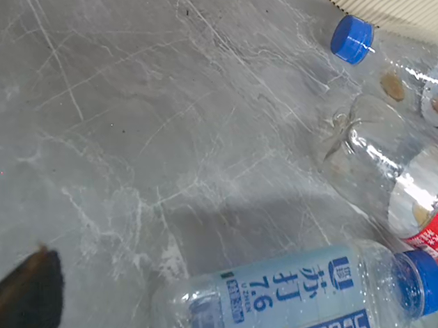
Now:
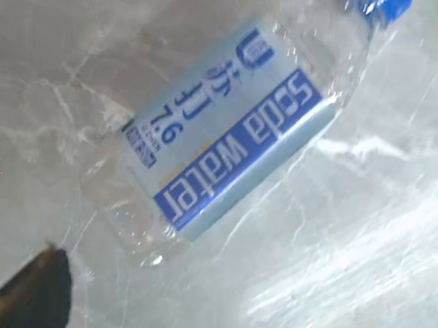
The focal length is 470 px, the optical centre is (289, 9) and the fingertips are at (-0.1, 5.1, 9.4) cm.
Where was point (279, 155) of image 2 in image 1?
out of view
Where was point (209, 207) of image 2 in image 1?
out of view
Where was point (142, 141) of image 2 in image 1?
[238, 296]
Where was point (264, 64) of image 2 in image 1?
[344, 289]
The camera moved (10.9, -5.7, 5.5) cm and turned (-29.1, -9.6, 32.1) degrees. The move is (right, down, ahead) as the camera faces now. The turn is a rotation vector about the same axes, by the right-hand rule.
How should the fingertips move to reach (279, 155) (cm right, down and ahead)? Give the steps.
Same point in image 1: out of view, so can't triangulate
Depth: about 19.3 cm
Right of the camera: about -0.4 cm
Down from the camera: about 5.6 cm
From the fingertips = (right, down, depth) - fingertips = (-0.4, 5.6, 19.3) - (-0.1, 5.1, 9.4) = (-0.3, 0.5, 9.9) cm
Between the fingers? no
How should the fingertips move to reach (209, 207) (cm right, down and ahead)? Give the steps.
Same point in image 1: out of view, so can't triangulate
Depth: about 18.5 cm
Right of the camera: about -3.1 cm
Down from the camera: about 7.3 cm
From the fingertips = (right, down, depth) - fingertips = (-3.1, 7.3, 18.5) - (-0.1, 5.1, 9.4) = (-3.0, 2.2, 9.1) cm
Between the fingers? no
